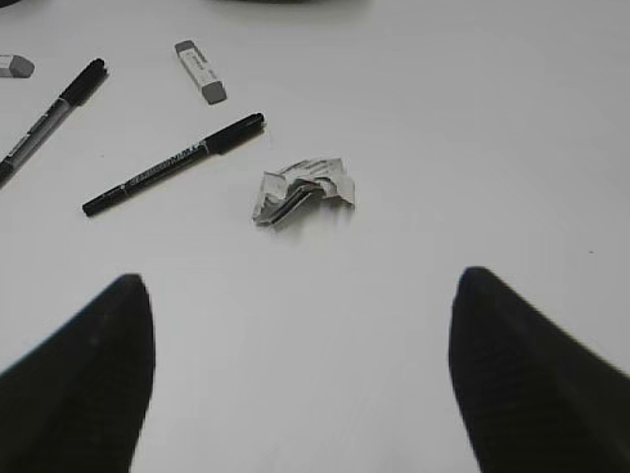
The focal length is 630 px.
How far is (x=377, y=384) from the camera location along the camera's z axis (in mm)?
353

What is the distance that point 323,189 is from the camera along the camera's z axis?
40.1cm

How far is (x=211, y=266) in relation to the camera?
0.390 metres

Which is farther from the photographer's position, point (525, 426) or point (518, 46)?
point (518, 46)

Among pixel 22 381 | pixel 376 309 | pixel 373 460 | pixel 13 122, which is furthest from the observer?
pixel 13 122

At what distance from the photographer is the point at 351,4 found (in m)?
0.540

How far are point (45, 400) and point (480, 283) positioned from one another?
0.070m

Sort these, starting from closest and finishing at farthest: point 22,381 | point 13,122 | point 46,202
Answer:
point 22,381, point 46,202, point 13,122

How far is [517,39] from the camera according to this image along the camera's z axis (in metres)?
0.521

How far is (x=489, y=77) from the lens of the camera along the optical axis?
493 mm

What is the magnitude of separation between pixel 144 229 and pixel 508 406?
1.109 feet

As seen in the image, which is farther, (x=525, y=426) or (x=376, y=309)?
(x=376, y=309)

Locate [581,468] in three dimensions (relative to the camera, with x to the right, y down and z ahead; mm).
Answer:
(30, 26, 74)

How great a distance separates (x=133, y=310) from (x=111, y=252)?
0.992ft

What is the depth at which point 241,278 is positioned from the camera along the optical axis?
386 millimetres

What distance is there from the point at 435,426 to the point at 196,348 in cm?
13.6

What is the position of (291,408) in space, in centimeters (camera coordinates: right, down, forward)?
(-1.3, 9.1, 34.5)

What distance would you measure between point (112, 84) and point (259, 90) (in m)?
0.112

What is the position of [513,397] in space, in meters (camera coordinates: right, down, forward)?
(0.029, 0.023, 0.095)

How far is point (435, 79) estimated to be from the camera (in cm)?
49.0

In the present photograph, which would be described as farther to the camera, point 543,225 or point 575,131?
point 575,131

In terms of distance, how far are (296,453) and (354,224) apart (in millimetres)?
146

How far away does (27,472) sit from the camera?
0.233ft
